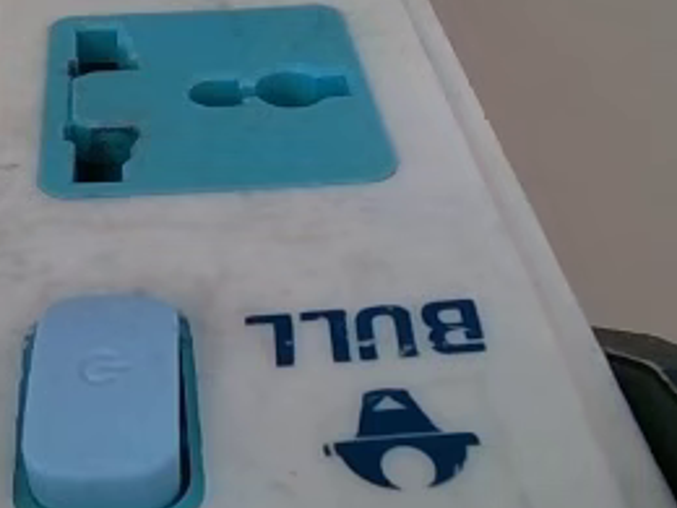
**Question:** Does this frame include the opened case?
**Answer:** Nope

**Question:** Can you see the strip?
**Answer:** Yep

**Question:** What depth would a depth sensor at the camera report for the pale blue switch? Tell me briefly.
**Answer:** Estimated at 6.8cm.

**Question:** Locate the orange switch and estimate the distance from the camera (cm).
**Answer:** I don't see the orange switch anywhere in the frame.

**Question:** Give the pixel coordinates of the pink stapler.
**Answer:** I can't spot any pink stapler.

